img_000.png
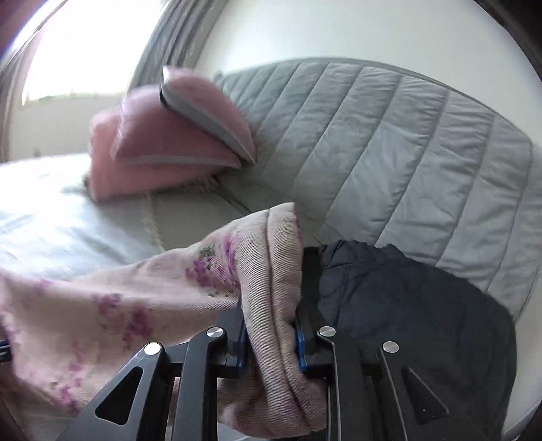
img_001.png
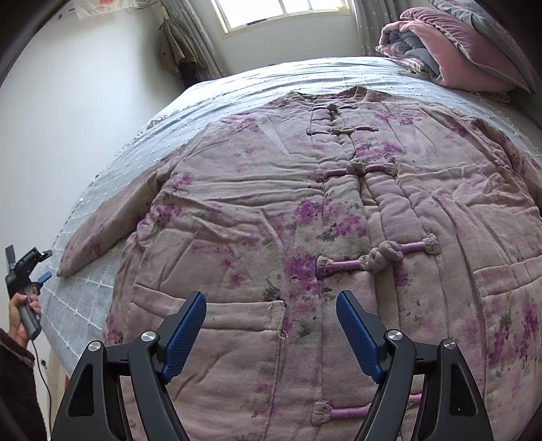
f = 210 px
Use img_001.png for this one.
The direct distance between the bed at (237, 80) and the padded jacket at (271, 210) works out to 107.9 cm.
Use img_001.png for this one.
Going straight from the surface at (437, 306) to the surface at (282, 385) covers 11.6 cm.
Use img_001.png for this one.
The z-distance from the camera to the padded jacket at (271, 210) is 19.3 cm.
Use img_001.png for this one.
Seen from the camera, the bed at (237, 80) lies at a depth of 87.4 cm.
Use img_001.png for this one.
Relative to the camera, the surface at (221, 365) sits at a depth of 12.6 cm.
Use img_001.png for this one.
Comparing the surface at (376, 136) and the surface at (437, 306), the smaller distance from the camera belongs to the surface at (437, 306).
